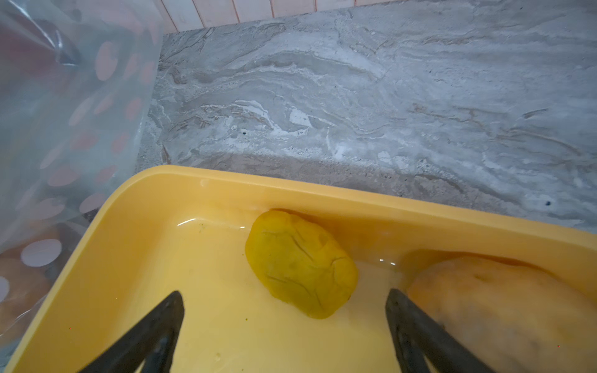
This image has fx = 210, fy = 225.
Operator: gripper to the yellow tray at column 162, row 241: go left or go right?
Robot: left
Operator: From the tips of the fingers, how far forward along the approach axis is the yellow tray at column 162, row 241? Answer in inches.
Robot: 4.3 inches
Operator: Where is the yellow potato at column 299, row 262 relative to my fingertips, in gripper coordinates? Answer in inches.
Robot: 0.3 inches right / 0.9 inches down / 1.7 inches forward
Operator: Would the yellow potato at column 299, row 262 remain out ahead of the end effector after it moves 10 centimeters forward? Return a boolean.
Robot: false
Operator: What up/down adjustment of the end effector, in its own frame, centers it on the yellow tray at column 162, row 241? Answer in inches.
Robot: 2.5 inches down
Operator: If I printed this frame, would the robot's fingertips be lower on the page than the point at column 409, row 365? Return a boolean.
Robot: false
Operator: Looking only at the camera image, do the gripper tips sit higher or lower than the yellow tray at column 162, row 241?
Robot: lower
